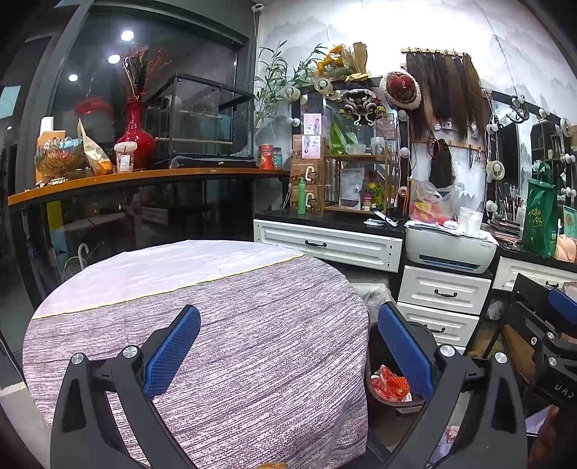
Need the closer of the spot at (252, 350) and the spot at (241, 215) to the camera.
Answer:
The spot at (252, 350).
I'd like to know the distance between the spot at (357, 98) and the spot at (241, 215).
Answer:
121.3 centimeters.
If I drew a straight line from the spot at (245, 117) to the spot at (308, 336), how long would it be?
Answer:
156.9 centimeters.
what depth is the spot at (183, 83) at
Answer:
80.6 centimeters.
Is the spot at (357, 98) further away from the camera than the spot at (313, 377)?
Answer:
Yes.
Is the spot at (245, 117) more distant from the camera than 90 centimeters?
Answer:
Yes.
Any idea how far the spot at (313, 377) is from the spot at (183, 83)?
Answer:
124.9 centimeters.
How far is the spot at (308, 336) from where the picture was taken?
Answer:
30.5 centimeters.
